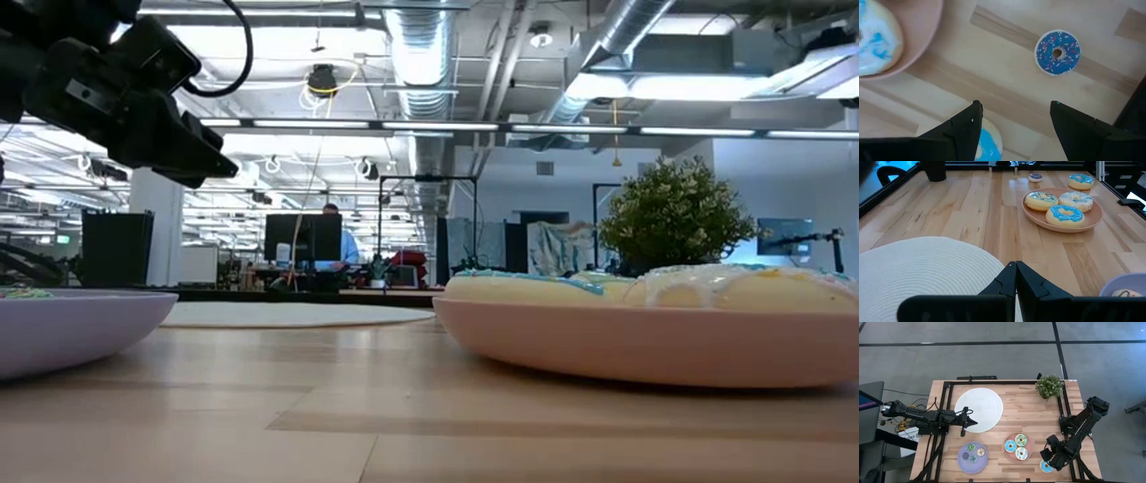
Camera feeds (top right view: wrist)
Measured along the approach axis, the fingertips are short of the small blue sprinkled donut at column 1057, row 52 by 2.4 inches.
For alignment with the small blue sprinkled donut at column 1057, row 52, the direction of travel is right.
